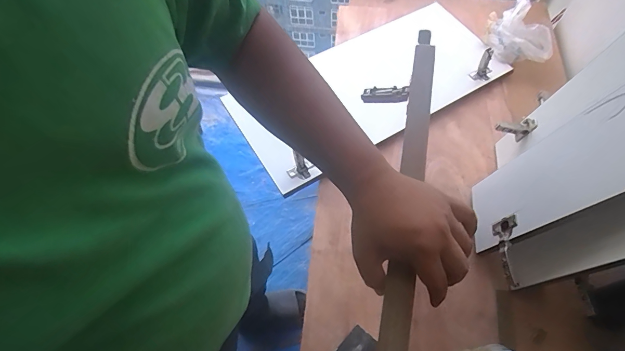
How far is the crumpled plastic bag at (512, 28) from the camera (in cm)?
97.0
